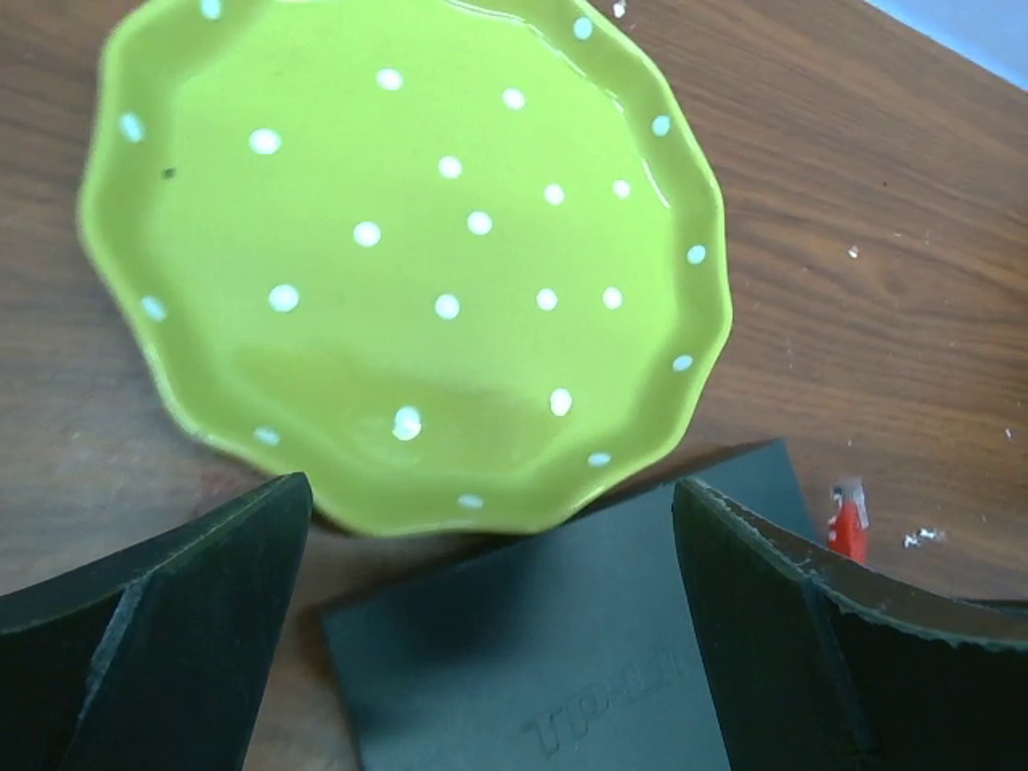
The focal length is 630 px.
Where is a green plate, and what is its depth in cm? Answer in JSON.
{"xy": [405, 240], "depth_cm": 19.3}
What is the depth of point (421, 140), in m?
0.201
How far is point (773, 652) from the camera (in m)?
0.093
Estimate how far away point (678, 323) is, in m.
0.224
